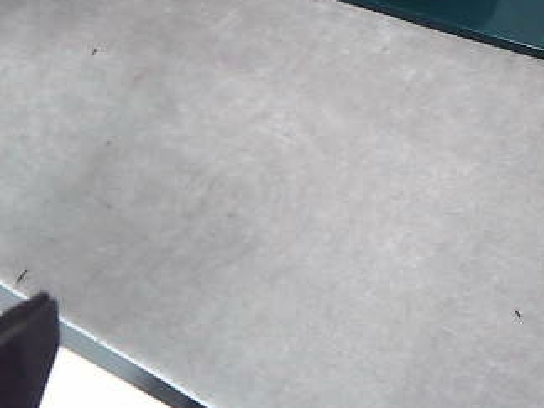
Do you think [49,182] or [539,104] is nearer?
[539,104]

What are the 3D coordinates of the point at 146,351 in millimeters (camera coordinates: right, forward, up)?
(-64, 408, -76)

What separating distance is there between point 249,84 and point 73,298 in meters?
0.16

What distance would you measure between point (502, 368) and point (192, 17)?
0.976 feet

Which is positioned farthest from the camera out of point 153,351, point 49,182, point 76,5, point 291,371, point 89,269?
point 76,5

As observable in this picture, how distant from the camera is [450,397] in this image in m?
0.36

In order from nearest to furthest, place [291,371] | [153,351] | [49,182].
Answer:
[291,371]
[153,351]
[49,182]

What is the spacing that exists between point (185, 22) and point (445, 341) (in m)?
0.27

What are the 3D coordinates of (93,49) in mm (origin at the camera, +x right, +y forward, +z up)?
(-119, 513, 104)

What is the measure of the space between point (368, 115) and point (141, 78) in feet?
0.50

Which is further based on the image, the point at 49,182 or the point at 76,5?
the point at 76,5

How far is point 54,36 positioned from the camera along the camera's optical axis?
20.73 inches

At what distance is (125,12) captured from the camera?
521 millimetres

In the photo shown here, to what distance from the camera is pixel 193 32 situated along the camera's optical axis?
19.57 inches

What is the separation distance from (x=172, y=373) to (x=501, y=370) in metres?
0.16

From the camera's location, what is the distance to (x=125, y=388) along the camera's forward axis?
404mm

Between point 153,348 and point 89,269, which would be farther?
point 89,269

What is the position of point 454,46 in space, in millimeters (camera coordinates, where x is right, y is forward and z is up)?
(109, 442, 95)

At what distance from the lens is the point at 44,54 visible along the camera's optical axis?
20.52 inches

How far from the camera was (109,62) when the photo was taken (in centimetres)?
50.3

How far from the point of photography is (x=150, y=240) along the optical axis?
0.43 m

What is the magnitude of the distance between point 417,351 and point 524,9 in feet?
0.70

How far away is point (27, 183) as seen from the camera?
1.560 ft
